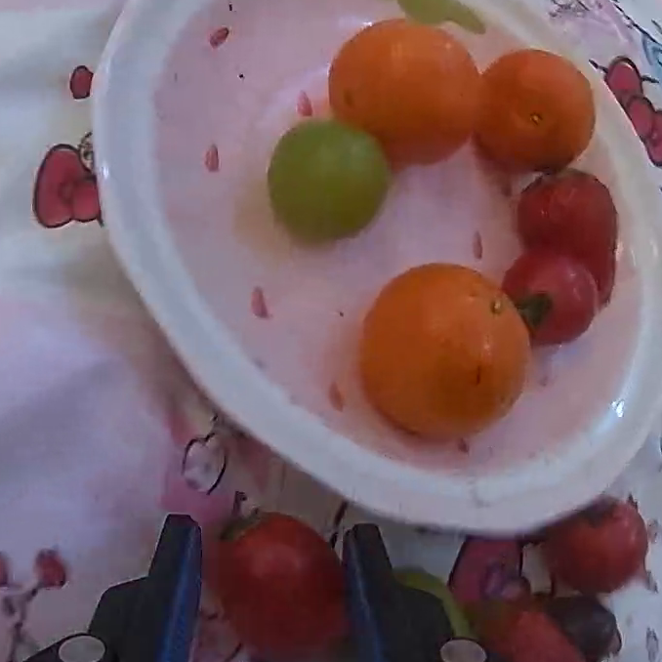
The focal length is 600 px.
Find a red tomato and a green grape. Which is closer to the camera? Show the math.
Red tomato: pixel (277, 587), depth ≈ 11.3 cm
Green grape: pixel (326, 168), depth ≈ 14.0 cm
Comparison: 11.3 < 14.0
Closer to the camera: red tomato
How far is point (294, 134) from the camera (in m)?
0.144
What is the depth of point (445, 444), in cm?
15.0
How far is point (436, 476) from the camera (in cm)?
13.8
